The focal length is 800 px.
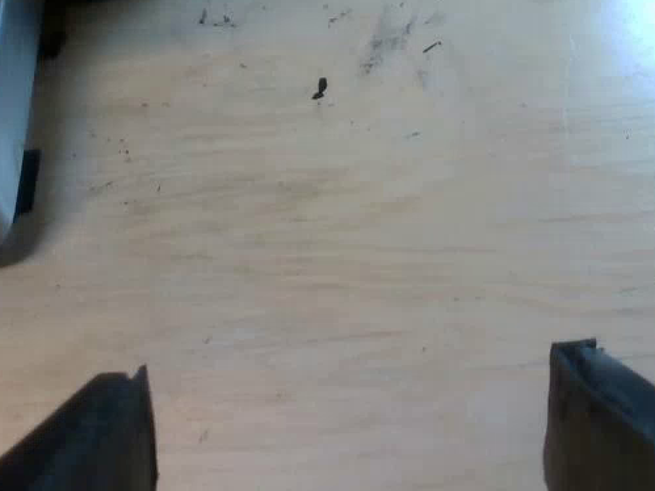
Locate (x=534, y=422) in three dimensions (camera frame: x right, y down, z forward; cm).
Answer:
(7.2, 6.1, 27.9)

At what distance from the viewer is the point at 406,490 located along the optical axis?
0.274 m

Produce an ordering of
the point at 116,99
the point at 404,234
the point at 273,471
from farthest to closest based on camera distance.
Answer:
1. the point at 116,99
2. the point at 404,234
3. the point at 273,471

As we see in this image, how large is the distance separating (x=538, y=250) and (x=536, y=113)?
70 mm

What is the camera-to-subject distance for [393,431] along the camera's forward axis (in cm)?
28.6

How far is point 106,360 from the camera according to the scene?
0.321 m

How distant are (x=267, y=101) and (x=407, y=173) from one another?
0.269 ft

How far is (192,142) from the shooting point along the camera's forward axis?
0.375 meters

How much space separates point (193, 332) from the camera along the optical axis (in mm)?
321

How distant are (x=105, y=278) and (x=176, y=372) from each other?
5.8 centimetres

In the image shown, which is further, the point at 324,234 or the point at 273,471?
the point at 324,234

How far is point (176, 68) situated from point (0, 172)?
0.105m

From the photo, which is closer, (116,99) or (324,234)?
(324,234)

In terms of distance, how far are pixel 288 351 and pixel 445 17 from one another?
186 mm

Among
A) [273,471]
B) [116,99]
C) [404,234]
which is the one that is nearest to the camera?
[273,471]

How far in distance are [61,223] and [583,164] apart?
0.750ft

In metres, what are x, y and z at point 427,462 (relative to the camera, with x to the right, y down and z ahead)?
(0.034, 0.075, 0.278)

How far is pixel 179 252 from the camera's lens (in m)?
0.343

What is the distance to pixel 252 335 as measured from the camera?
0.316 m

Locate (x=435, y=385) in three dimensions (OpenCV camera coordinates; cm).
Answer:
(3.9, 5.1, 29.2)

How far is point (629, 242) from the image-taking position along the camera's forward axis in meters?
0.310

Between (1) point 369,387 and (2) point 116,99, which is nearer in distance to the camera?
(1) point 369,387

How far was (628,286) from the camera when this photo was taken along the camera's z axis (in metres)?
0.300
